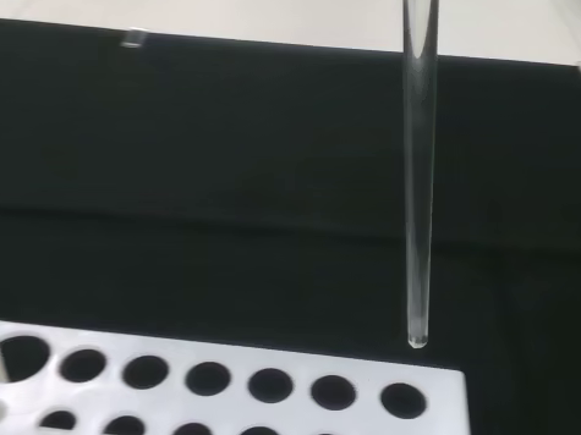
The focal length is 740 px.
In this photo, of the surface at (372, 255) and the surface at (158, 75), the one closer to the camera is the surface at (372, 255).
In this photo, of the surface at (526, 133) and the surface at (44, 418), the one closer to the camera is the surface at (44, 418).
In this photo, of the surface at (438, 354) and the surface at (478, 102), the one closer to the camera is the surface at (438, 354).
The estimated depth of the surface at (579, 413) from the camera is 44.5 centimeters.
